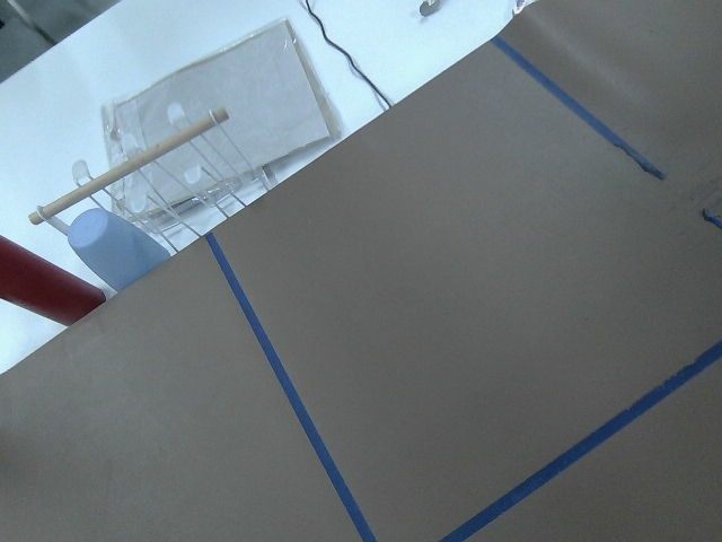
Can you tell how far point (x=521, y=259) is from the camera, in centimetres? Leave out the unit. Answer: 49.9
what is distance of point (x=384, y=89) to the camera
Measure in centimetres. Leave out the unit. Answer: 76.5
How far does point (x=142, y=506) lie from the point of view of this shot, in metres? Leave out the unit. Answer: 0.498
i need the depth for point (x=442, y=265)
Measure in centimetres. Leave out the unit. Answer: 51.7
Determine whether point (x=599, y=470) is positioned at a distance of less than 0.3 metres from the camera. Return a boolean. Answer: False
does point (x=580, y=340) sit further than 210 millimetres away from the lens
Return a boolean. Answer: True
